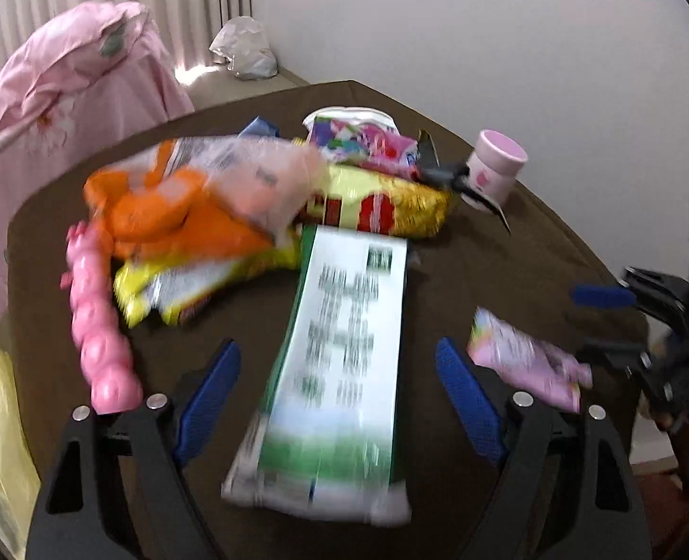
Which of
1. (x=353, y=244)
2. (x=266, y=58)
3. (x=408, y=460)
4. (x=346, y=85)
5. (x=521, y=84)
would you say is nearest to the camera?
(x=408, y=460)

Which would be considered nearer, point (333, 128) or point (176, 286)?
point (176, 286)

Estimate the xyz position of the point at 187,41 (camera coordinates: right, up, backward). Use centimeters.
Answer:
(-105.2, 159.8, -124.4)

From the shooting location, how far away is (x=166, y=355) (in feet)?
0.455

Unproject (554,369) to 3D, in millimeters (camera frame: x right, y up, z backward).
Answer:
(132, -58, -142)

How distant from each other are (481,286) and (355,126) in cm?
16.1

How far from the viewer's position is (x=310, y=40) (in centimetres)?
103.3

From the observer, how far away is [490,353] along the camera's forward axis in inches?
5.85

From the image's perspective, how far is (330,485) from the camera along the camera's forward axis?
10.1 cm

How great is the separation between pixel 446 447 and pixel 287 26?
1.760 metres

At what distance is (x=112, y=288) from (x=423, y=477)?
21.6 centimetres

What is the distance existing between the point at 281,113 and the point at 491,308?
0.305m

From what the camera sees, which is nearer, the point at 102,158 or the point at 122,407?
the point at 122,407

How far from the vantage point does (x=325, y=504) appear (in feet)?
0.319

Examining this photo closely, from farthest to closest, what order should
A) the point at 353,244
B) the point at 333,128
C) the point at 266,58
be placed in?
the point at 266,58, the point at 333,128, the point at 353,244

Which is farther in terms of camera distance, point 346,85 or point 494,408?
point 346,85

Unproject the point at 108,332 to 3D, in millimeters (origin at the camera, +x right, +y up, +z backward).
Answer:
(-128, -30, -118)

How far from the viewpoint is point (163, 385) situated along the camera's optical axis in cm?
12.9

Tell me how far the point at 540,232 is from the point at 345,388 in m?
0.258

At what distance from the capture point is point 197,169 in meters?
0.156

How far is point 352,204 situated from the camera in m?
0.187

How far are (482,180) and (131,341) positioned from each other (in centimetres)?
29.5

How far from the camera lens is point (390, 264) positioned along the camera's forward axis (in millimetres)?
161
